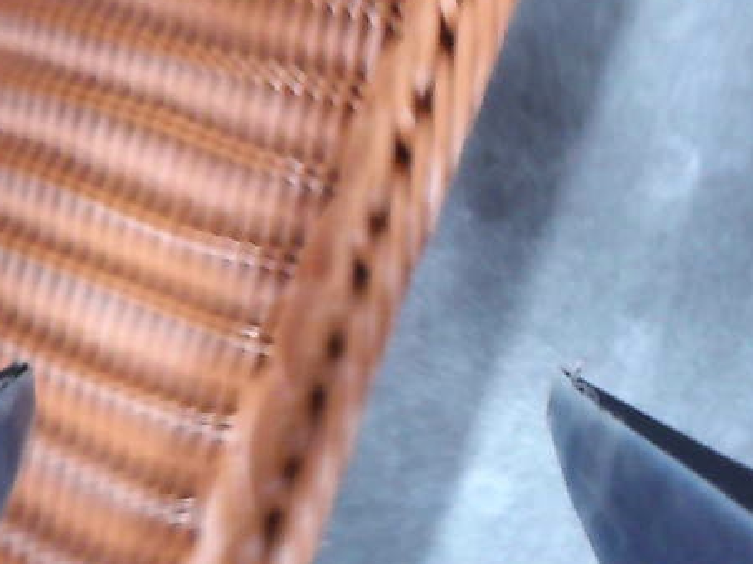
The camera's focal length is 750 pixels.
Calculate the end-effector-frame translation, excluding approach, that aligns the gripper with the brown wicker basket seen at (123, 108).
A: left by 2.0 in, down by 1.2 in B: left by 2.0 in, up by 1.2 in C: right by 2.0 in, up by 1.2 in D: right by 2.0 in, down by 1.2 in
B
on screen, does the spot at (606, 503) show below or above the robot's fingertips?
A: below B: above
A
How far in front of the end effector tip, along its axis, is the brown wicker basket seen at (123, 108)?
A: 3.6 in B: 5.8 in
A
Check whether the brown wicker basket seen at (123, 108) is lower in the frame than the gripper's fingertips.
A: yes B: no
B
